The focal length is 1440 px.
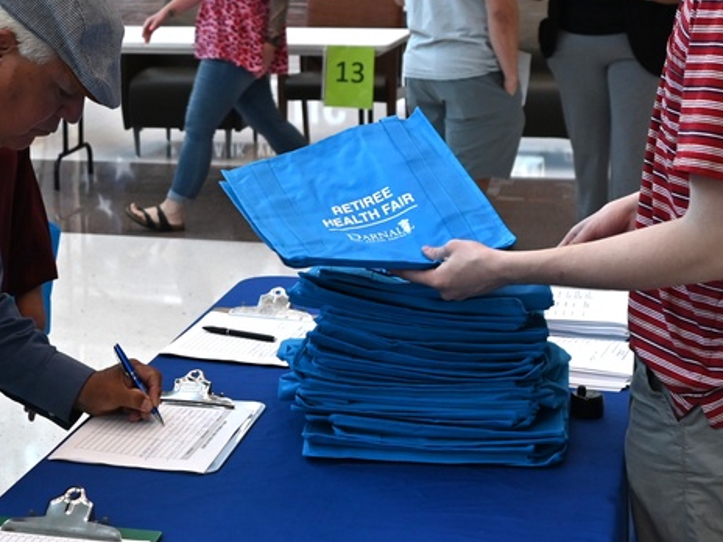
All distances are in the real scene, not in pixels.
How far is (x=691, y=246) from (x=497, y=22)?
3.39m

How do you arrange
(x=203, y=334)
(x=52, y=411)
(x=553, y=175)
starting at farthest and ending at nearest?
(x=553, y=175)
(x=203, y=334)
(x=52, y=411)

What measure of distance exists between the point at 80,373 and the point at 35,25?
59 cm

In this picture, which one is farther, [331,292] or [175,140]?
[175,140]

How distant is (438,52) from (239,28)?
130 centimetres

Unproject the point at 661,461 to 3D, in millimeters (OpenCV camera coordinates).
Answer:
(325, 207, 1592)

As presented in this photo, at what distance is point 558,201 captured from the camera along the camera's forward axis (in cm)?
654

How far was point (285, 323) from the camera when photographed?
88.3 inches

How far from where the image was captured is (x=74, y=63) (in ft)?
4.46

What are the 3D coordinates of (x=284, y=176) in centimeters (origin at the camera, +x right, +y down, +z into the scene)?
(-10, -12, 179)

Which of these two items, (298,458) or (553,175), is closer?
(298,458)

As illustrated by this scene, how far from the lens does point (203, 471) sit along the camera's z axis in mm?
1639

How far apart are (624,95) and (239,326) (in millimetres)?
2933

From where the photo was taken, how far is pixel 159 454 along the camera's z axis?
5.55 ft

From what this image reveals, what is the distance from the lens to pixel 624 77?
485 centimetres

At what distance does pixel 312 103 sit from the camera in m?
9.98

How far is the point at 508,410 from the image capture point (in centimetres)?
168

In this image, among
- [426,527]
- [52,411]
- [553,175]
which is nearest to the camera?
[426,527]

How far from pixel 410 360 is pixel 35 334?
19.7 inches

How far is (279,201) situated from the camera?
174 cm

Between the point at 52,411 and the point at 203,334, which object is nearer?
the point at 52,411

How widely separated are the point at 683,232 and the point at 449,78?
11.4 feet

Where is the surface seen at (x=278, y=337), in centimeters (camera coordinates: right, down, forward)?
(-13, 10, 217)
